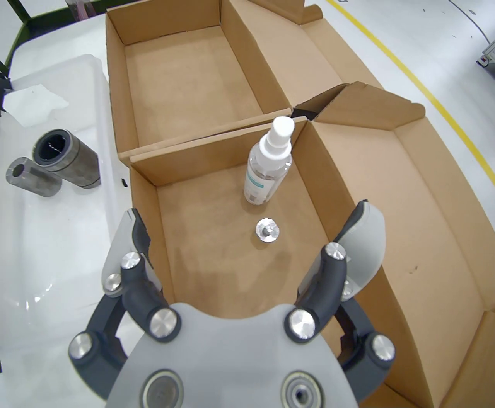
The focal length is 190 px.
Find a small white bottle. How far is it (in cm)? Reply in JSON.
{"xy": [270, 159], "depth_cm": 14.6}
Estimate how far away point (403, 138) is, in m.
0.296
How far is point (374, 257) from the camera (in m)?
0.082
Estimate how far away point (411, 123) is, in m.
0.295
